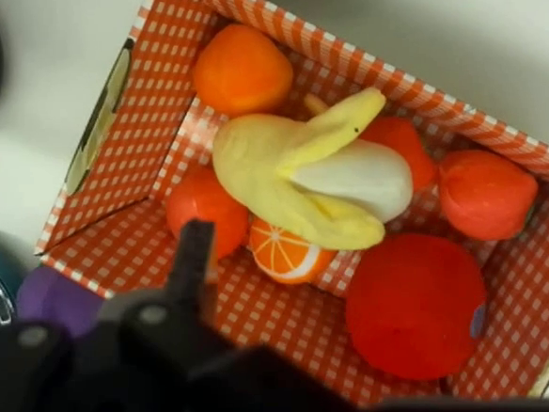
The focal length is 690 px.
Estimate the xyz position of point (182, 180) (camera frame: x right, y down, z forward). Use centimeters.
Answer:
(-5.8, -1.7, 43.3)

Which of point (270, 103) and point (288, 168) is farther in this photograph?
point (270, 103)

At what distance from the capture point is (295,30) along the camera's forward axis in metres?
0.331

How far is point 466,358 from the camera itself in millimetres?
407

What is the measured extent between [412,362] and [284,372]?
0.323 meters

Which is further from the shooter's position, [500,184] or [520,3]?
[520,3]

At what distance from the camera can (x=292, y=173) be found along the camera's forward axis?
34.5 centimetres

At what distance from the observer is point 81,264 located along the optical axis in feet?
1.253

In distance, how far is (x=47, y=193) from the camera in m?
0.479

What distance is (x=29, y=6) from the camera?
0.446 meters

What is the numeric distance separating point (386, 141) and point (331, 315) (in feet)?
0.424

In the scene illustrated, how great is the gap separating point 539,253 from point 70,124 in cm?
30.5

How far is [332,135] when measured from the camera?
33.4 centimetres

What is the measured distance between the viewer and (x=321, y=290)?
1.510 feet

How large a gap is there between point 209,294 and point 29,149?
37.6 centimetres

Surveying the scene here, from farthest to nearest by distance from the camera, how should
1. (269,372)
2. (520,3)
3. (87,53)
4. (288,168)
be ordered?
(87,53) > (520,3) > (288,168) > (269,372)

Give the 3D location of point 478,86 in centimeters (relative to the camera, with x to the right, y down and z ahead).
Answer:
(12.4, -7.3, 41.5)
